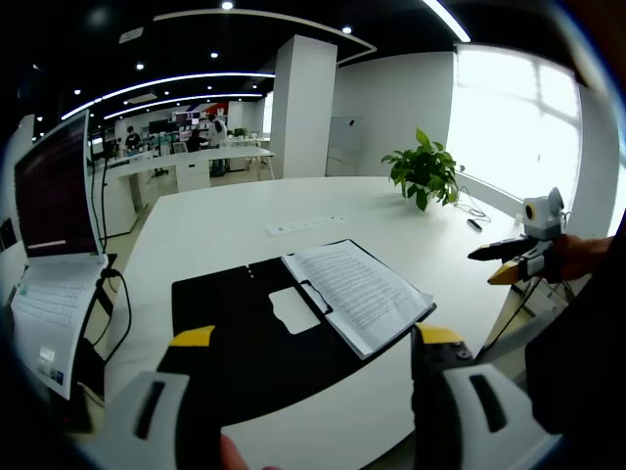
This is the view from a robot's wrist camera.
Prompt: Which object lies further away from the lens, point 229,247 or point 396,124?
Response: Point 396,124.

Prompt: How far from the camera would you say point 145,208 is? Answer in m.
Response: 2.43 m.

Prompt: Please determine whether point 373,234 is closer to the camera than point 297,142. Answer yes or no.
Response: Yes.

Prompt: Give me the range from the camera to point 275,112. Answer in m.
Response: 2.72 m.

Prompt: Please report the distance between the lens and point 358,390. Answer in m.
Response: 0.23 m.

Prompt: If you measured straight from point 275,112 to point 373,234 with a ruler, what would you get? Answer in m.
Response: 2.91 m.

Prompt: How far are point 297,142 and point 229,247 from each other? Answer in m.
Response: 2.62 m.

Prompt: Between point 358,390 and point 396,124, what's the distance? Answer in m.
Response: 3.12 m.

